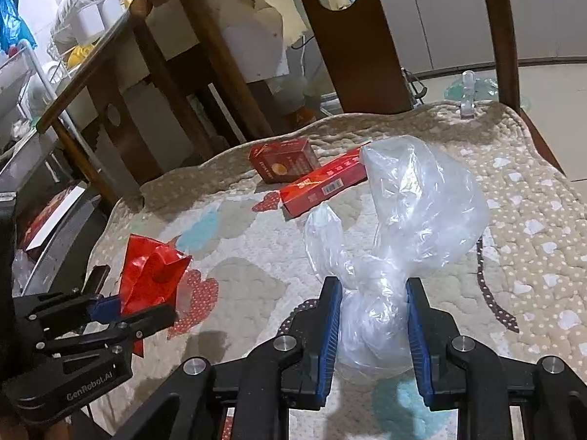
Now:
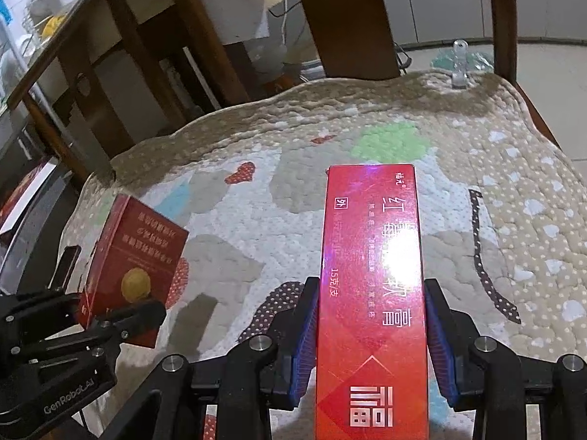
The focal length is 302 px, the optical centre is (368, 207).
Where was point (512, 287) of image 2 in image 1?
[512, 299]
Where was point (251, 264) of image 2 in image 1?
[277, 283]
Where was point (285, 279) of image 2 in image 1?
[308, 296]
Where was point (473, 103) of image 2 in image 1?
[480, 131]
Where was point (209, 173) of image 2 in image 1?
[237, 201]
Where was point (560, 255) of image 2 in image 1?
[557, 269]
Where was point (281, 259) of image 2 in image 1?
[304, 279]
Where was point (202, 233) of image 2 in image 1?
[231, 256]
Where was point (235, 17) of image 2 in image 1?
[257, 57]
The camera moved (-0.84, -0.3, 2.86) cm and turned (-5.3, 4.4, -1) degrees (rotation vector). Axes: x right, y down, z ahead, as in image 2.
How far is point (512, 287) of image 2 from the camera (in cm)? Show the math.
Same point in image 1: (512, 299)
Lens distortion: too large to triangulate
Estimated depth ≈ 18.9 cm
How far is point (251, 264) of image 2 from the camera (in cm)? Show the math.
Same point in image 1: (277, 283)
Lens distortion: too large to triangulate
Estimated depth ≈ 25.8 cm
